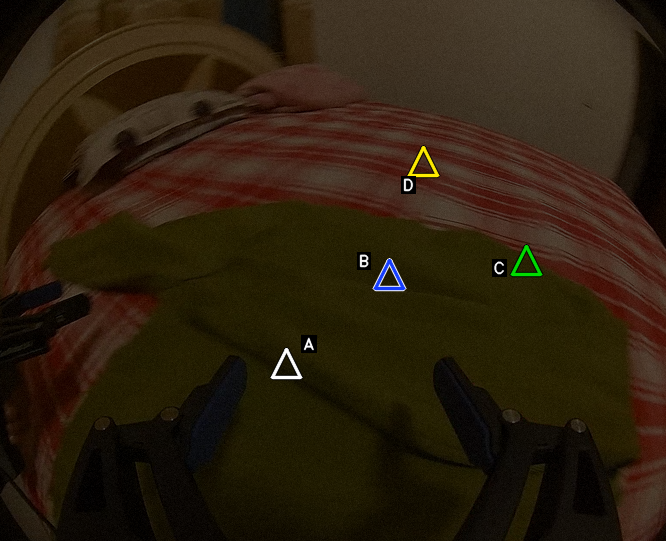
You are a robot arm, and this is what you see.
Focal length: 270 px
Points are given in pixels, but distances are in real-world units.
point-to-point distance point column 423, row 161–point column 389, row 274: 0.324 m
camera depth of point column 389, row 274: 0.205 m
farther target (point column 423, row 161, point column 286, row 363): point column 423, row 161
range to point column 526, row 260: 0.216 m
